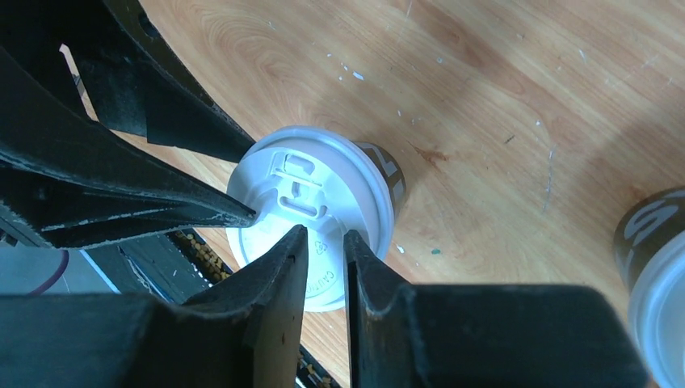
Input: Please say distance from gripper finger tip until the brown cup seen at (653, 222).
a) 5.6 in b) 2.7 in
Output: a
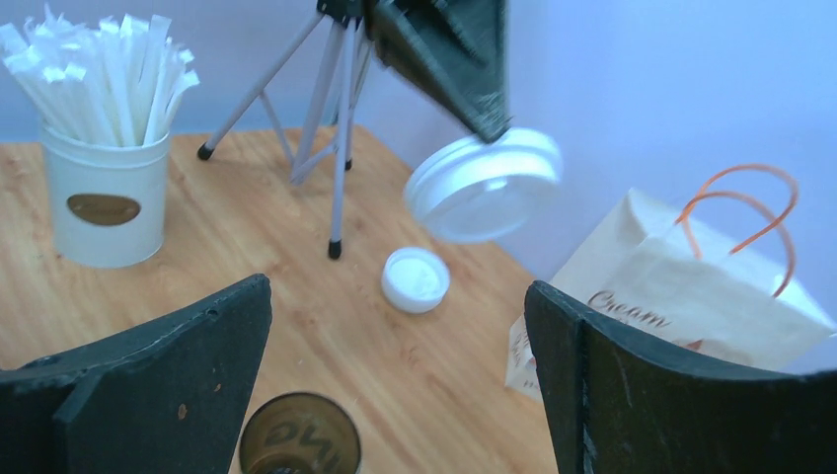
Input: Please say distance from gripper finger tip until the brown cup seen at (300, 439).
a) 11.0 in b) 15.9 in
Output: a
